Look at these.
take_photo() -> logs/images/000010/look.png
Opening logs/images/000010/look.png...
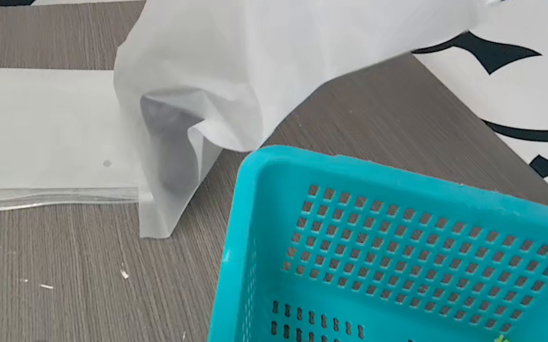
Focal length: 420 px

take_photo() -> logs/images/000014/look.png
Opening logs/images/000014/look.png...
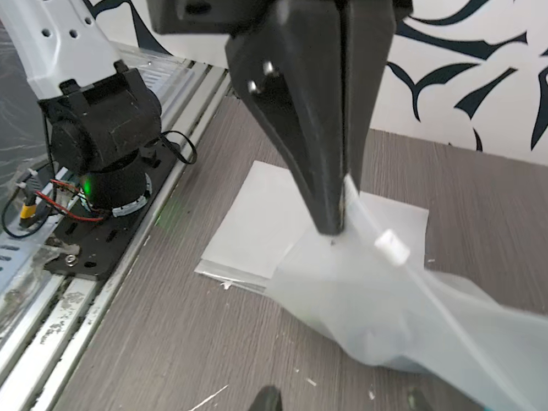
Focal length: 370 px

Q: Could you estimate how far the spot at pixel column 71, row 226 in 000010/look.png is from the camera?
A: 323 mm
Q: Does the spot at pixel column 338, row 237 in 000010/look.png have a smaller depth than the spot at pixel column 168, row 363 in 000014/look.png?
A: yes
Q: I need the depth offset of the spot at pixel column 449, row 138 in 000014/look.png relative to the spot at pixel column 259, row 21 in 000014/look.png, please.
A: 530 mm
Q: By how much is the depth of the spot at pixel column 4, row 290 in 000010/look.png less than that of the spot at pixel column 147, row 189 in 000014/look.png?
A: 197 mm
